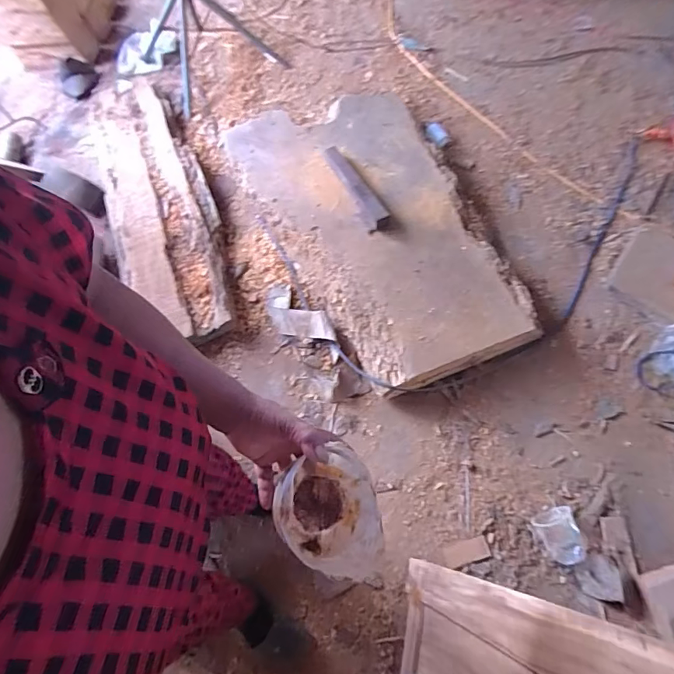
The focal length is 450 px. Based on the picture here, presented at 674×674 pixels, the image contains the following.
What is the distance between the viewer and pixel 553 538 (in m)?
1.079

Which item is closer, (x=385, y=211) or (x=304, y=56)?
(x=385, y=211)

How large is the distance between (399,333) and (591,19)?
184.5 cm

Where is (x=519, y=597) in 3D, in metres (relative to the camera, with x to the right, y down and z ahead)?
(0.239, 0.340, 0.607)

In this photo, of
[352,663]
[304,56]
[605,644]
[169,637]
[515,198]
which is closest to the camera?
[169,637]

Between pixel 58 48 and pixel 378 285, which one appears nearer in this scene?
pixel 378 285

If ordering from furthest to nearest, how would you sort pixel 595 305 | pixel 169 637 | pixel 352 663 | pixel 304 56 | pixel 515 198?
1. pixel 304 56
2. pixel 515 198
3. pixel 595 305
4. pixel 352 663
5. pixel 169 637

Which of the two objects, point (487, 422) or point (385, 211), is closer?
point (487, 422)

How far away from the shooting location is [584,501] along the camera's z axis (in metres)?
1.133

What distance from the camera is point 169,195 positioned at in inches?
62.68

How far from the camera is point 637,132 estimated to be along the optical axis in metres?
1.623

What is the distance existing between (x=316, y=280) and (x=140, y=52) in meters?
1.631

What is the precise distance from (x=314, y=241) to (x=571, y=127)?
1104 millimetres

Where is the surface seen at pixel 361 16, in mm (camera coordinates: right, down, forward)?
(115, -1536, 2103)

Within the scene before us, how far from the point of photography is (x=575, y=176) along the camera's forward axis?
1572 mm

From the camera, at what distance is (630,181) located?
152.9 cm

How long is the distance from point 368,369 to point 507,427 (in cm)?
40.1

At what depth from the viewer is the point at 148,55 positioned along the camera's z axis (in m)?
2.083

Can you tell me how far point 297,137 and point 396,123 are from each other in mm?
363

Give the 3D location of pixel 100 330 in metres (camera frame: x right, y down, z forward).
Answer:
(-0.139, -0.004, 0.266)

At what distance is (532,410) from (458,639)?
2.118 feet

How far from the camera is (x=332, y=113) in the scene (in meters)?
1.659

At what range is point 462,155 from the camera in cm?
162.3
